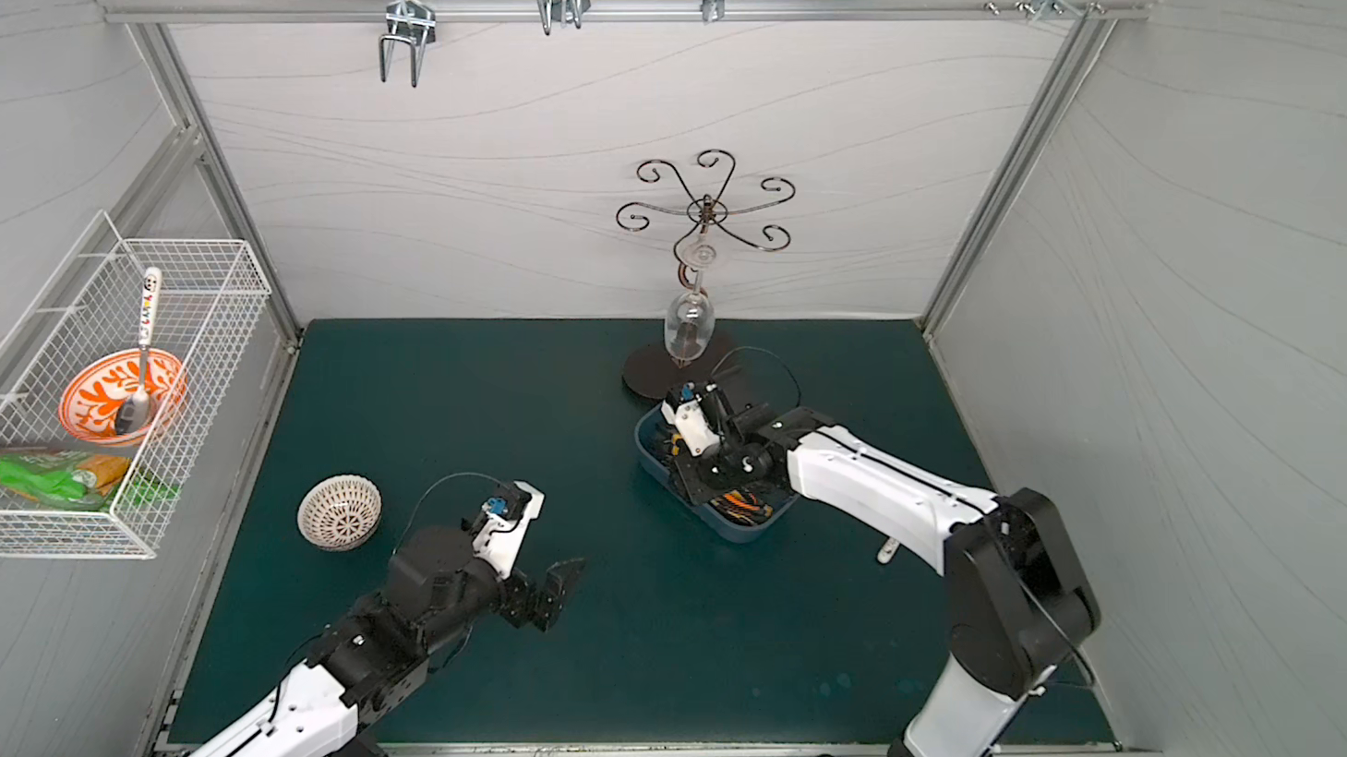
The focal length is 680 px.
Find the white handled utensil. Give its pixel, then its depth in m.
(143, 400), 0.683 m
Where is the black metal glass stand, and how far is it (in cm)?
(652, 376), 115.2 cm
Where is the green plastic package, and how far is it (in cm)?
(101, 480), 57.1 cm
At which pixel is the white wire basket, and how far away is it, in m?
(90, 420), 0.676 m
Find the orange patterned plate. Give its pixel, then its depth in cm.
(90, 400), 68.4 cm
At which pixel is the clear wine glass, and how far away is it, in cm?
(690, 321), 96.4 cm
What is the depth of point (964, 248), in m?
1.137
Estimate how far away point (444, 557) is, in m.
0.594
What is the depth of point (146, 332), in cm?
69.2
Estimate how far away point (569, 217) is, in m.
1.121
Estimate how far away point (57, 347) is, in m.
0.682
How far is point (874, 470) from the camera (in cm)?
58.4
